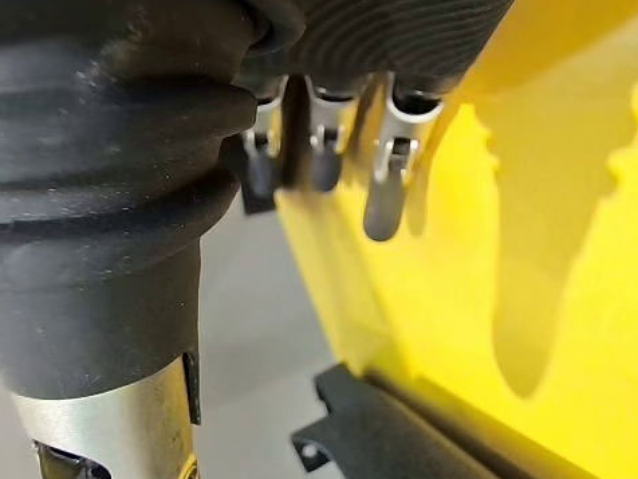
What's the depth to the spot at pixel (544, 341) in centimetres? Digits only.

13.5

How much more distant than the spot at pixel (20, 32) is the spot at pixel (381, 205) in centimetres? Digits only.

13.2

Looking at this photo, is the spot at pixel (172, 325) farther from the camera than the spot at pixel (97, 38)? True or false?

True.

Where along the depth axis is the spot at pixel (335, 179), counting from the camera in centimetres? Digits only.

19.4

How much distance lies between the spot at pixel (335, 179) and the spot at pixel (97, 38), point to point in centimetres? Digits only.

15.9

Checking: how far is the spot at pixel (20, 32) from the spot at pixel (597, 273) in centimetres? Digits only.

13.1

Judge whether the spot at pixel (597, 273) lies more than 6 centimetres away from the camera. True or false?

True.

